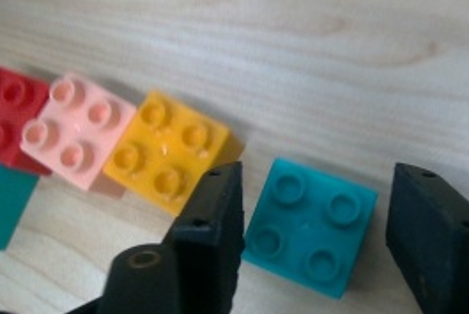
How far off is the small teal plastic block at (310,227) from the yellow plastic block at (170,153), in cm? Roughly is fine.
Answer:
5
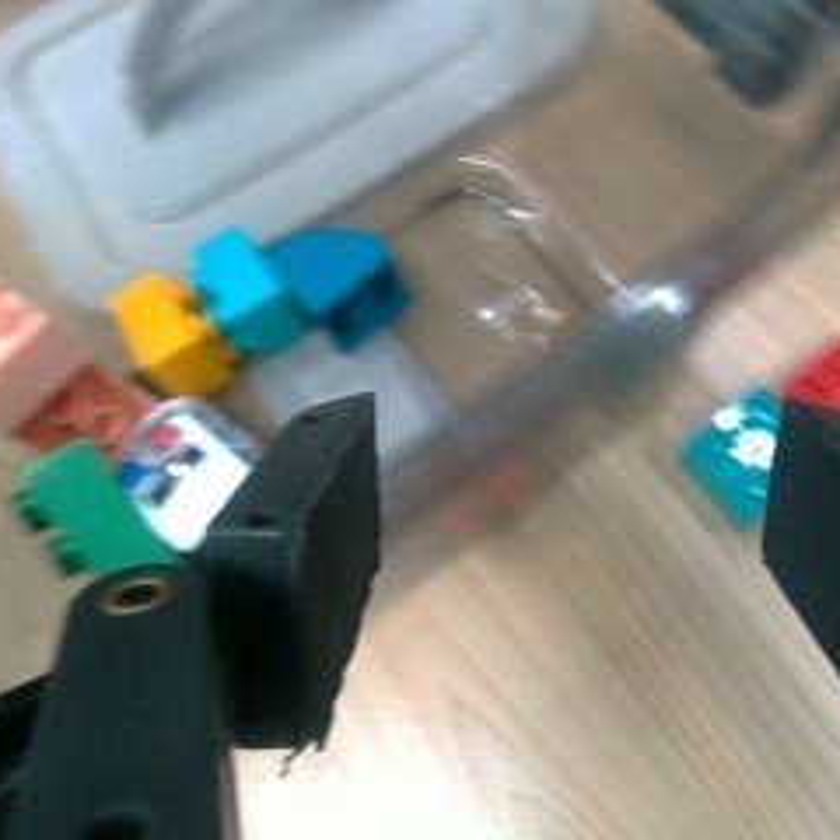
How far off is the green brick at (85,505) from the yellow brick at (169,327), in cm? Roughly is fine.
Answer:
6
